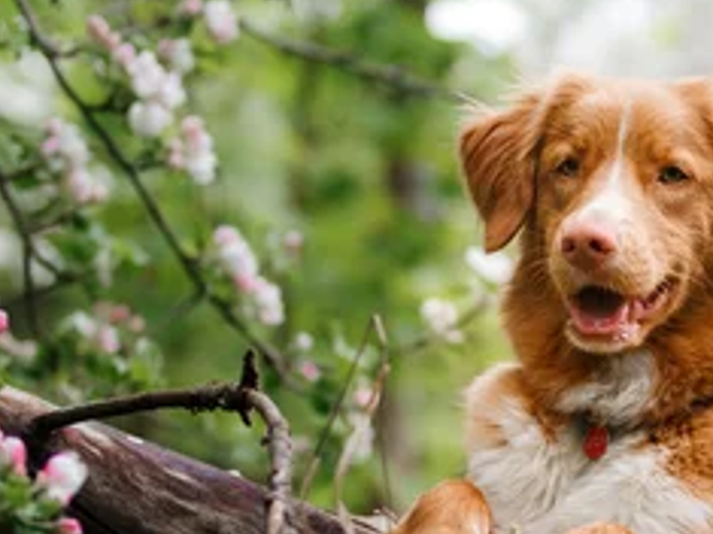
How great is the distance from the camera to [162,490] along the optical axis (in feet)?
9.06

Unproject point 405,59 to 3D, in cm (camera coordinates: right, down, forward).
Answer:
(25, -105, 901)

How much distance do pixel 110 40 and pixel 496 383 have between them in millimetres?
1226

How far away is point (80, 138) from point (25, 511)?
2147 mm

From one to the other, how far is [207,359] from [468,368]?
63.2 inches

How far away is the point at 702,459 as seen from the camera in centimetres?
332

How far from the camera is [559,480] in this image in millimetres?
3425

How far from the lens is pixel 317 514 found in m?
2.89

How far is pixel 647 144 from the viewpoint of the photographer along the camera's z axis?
144 inches

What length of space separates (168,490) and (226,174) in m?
7.92

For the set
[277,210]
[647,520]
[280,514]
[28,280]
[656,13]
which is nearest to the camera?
[280,514]

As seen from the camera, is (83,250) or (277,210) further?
(277,210)

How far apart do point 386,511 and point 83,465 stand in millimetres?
813

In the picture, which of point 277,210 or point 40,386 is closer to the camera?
point 40,386

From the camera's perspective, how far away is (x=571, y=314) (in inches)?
137

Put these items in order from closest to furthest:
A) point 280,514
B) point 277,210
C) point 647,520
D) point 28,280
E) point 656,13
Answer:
1. point 280,514
2. point 647,520
3. point 28,280
4. point 277,210
5. point 656,13

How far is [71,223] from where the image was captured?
4325mm

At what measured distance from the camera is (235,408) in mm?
2658

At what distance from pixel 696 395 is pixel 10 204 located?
1.64 meters

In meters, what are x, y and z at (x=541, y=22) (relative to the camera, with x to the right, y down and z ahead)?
(1.85, -2.45, 17.65)

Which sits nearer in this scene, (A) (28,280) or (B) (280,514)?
(B) (280,514)

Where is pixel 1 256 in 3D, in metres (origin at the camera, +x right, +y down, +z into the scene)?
(-2.47, -0.07, 12.59)

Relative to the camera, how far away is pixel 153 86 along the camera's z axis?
408 cm
